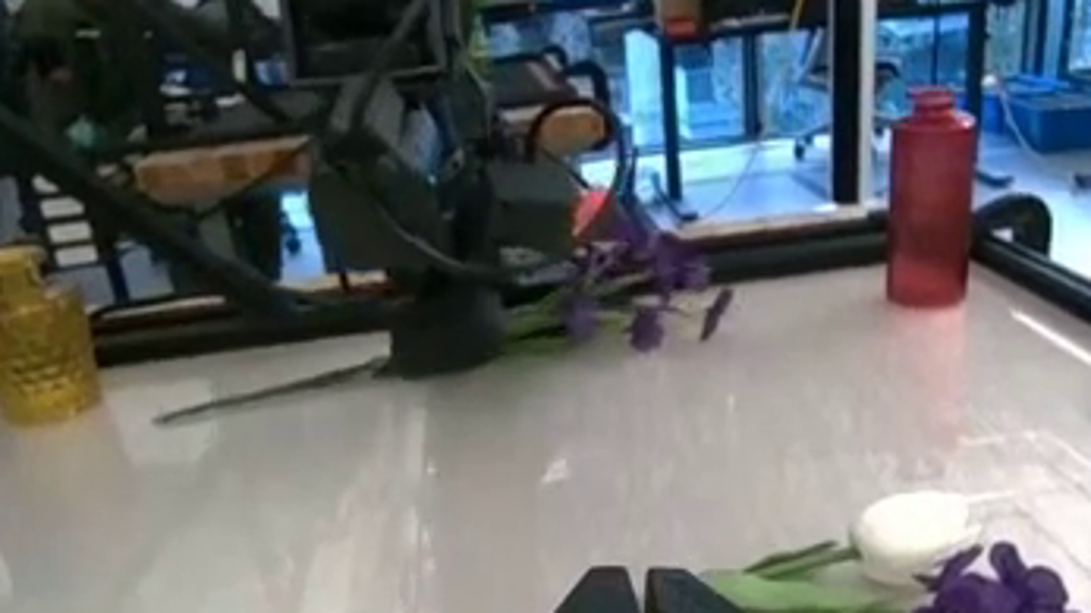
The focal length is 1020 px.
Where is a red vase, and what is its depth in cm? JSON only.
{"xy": [932, 168], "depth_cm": 60.9}
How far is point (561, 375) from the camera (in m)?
0.627
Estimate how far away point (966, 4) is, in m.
4.083
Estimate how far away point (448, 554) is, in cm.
44.5
